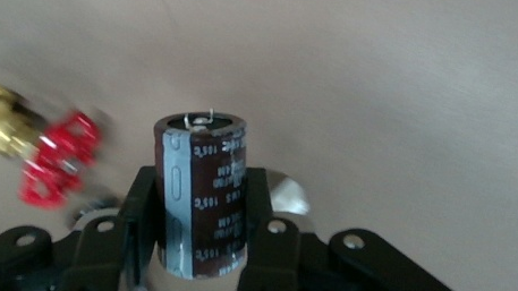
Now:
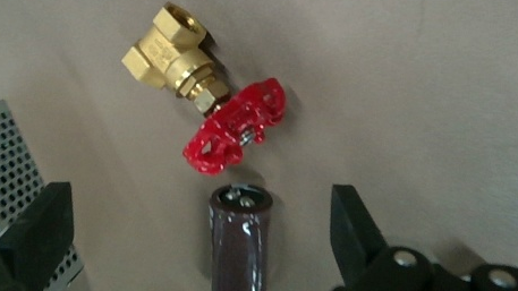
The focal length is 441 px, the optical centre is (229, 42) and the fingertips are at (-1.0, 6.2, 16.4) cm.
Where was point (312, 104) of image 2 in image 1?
[121, 115]
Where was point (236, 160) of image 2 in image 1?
[75, 185]
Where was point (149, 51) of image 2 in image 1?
out of view
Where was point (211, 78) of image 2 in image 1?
[29, 131]
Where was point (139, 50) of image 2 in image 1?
out of view
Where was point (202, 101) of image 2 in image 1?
[27, 153]
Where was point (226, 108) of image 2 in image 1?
[43, 153]
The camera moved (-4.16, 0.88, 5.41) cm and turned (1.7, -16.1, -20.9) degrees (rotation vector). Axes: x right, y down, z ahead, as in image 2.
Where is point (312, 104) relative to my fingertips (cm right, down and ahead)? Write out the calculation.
In image 1: (121, 115)
Lens distortion: small
With the camera's turn undone = (121, 115) rotated by (-1.7, 16.1, 20.9) degrees = (224, 105)
Shift in x = 224 - 312 = -88 px
Pixels from centre = 224 - 229 = -5 px
Depth = (focal length * move right - pixels from centre * move ahead) / shift = (441 * (-4.16) - (-5) * 5.41) / (-88) = (-1834.56 - (-27.05)) / (-88) = -1807.51 / (-88) = 20.5 cm
Right of the camera = (x - centre x) * depth / focal length = (312 - 229) * 20.5 / 441 = 3.9 cm
Down from the camera = (y - centre y) * depth / focal length = (104 - 42) * 20.5 / 441 = 2.9 cm
From the fingertips = (right, down, depth) - fingertips = (3.9, 2.9, 20.5) - (-1.0, 6.2, 16.4) = (4.9, -3.3, 4.1) cm
Is that point where the fingertips would close? no
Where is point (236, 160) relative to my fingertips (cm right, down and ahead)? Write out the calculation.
In image 1: (75, 185)
Lens distortion: small
With the camera's turn undone = (75, 185) rotated by (-1.7, 16.1, 20.9) degrees = (162, 150)
Shift in x = 162 - 236 = -74 px
Pixels from centre = 162 - 229 = -67 px
Depth = (focal length * move right - pixels from centre * move ahead) / shift = (441 * (-4.16) - (-67) * 5.41) / (-74) = (-1834.56 - (-362.47)) / (-74) = -1472.09 / (-74) = 19.9 cm
Right of the camera = (x - centre x) * depth / focal length = (236 - 229) * 19.9 / 441 = 0.3 cm
Down from the camera = (y - centre y) * depth / focal length = (160 - 42) * 19.9 / 441 = 5.3 cm
From the fingertips = (right, down, depth) - fingertips = (0.3, 5.3, 19.9) - (-1.0, 6.2, 16.4) = (1.3, -0.9, 3.5) cm
Is that point where the fingertips would close? no
